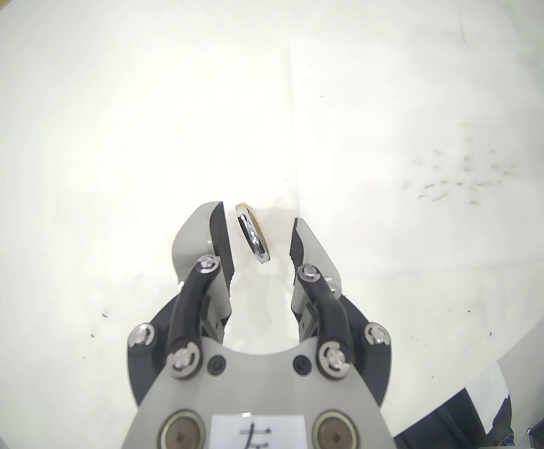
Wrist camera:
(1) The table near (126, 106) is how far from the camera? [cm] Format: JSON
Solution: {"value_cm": 16.7}
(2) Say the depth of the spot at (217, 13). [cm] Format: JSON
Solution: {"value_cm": 16.5}
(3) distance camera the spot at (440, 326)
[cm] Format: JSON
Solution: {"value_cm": 17.9}
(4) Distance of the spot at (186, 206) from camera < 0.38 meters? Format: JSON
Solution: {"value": true}
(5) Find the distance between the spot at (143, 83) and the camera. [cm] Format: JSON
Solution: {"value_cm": 16.7}
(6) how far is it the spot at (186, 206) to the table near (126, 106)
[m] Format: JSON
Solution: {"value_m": 0.100}
